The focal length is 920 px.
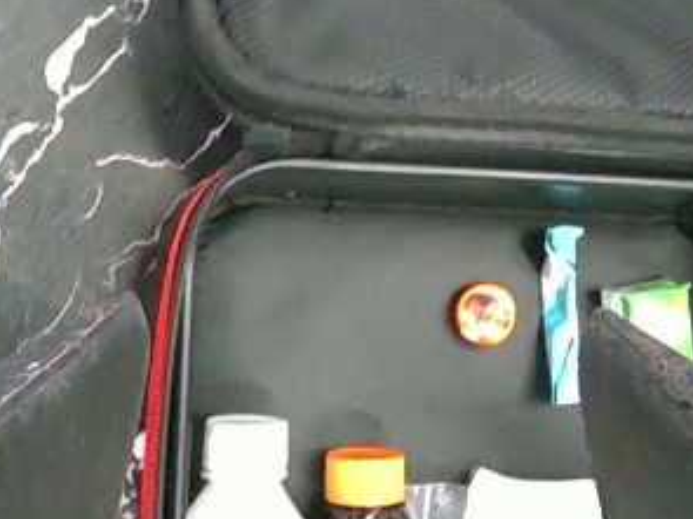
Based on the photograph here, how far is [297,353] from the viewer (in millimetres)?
359

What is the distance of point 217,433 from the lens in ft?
1.05

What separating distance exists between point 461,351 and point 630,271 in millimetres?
84

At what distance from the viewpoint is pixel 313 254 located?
363mm

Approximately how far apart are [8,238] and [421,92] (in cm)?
16.7

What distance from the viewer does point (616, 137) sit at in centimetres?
29.4

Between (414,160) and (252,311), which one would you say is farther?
(252,311)

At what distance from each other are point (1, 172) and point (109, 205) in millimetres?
41

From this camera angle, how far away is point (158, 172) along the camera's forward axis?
1.172 ft

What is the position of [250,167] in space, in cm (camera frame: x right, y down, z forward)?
(-2.9, -2.8, 28.3)

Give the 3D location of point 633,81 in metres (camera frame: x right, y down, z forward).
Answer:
(0.096, -0.060, 0.303)

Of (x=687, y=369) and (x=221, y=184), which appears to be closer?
(x=687, y=369)

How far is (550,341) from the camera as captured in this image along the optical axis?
0.37 meters

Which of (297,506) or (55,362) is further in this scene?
(297,506)

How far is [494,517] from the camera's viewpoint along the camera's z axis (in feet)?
1.15

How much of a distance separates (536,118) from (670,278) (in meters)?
0.15

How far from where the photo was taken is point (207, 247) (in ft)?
1.17

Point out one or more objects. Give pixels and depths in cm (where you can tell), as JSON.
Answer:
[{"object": "green packet", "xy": [658, 318]}, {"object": "orange cap", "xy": [365, 477], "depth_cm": 32.7}, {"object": "small orange disc", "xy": [482, 313], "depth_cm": 36.9}, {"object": "blue tube", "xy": [562, 301], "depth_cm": 37.4}]
